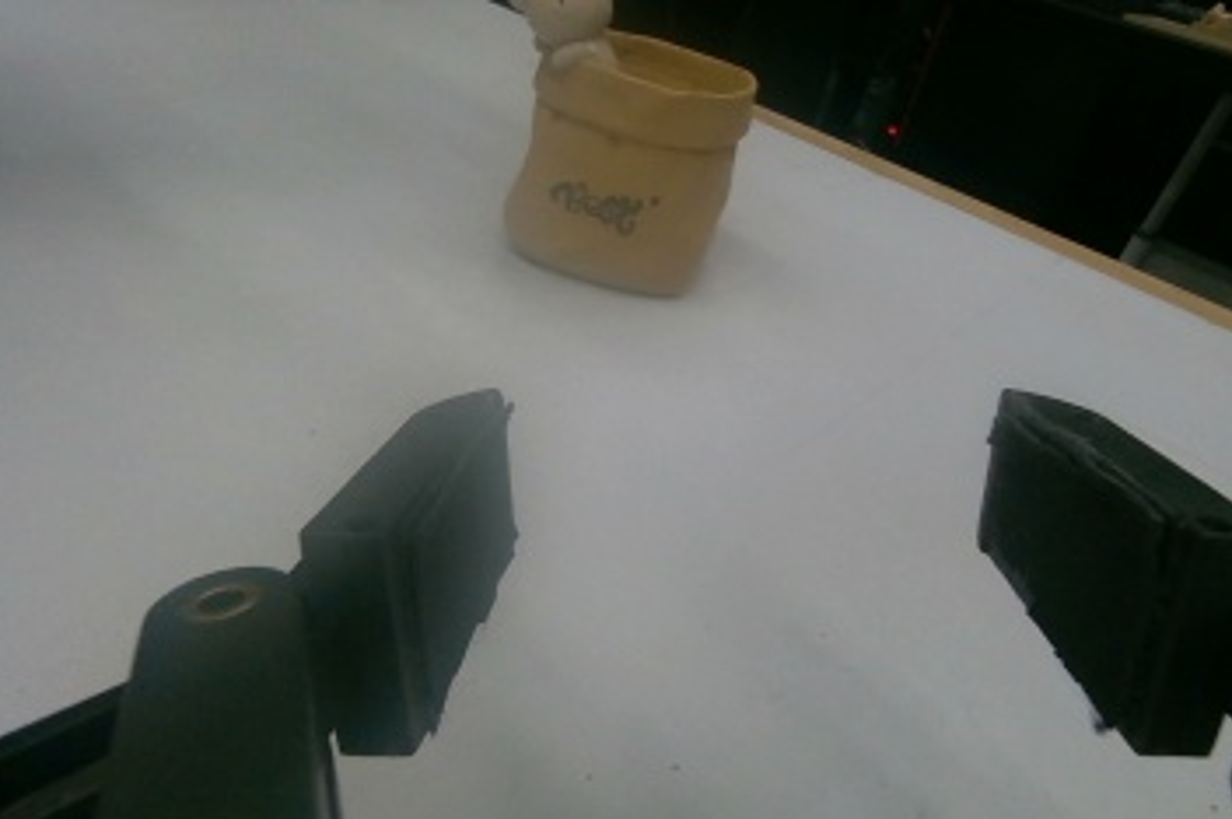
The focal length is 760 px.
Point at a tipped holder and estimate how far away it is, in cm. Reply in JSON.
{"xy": [628, 166], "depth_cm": 25.9}
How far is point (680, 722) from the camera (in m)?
0.154
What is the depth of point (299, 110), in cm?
36.5
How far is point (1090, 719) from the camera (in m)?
0.175
